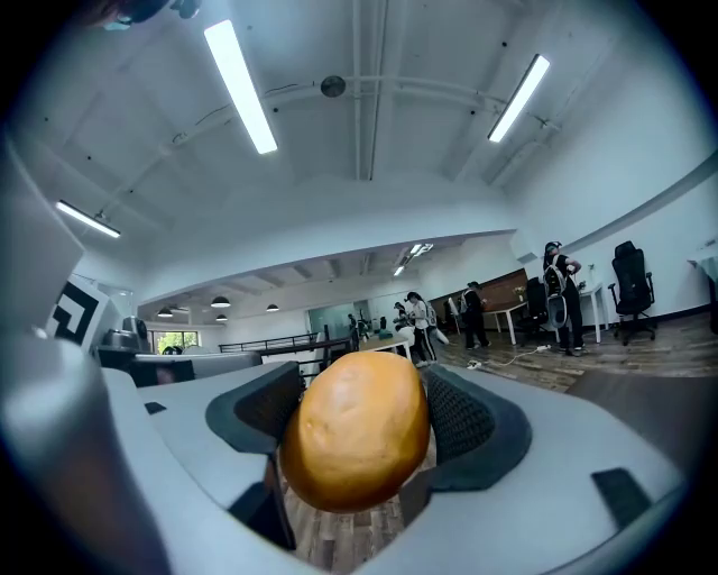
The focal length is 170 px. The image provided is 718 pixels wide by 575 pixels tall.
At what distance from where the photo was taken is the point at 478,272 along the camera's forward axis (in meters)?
4.276

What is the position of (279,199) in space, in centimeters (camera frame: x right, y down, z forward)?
(-134.5, -139.0, 256.3)

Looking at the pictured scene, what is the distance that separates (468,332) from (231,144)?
561.6 centimetres

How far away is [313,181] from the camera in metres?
2.638

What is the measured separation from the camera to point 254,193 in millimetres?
2584

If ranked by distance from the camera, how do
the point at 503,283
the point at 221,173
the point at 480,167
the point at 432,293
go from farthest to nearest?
the point at 432,293 → the point at 503,283 → the point at 480,167 → the point at 221,173

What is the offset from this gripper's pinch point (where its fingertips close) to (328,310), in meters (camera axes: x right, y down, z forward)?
(-1.183, 1.048, 6.236)

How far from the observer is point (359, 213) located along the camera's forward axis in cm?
253.3

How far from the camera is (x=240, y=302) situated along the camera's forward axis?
6046 mm

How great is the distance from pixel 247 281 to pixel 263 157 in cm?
457.0

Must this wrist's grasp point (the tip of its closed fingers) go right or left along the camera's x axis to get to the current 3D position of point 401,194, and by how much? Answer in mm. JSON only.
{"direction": "right", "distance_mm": 700}

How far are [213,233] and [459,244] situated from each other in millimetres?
6248

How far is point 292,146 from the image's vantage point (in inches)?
78.71

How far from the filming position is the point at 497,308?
10.565 ft

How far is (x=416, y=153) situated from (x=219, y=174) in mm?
3294

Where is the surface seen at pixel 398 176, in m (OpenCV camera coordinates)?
(0.696, -1.852, 2.697)

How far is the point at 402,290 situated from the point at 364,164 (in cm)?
486.0

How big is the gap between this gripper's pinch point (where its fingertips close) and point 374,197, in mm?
2883

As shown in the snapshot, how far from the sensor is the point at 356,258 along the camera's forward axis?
18.180 ft

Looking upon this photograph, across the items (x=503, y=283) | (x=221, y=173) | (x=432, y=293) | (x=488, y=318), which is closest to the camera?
(x=221, y=173)

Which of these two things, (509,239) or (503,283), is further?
(503,283)

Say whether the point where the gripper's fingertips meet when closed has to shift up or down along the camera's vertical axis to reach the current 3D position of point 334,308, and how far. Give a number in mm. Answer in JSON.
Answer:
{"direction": "down", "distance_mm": 959}

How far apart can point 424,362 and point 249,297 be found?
6.516 m

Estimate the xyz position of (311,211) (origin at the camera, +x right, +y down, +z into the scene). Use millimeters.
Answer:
(-761, -1105, 2527)

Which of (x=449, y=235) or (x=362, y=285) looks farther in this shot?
(x=362, y=285)

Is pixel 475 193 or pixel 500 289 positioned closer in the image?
pixel 475 193

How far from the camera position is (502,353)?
96.67 inches
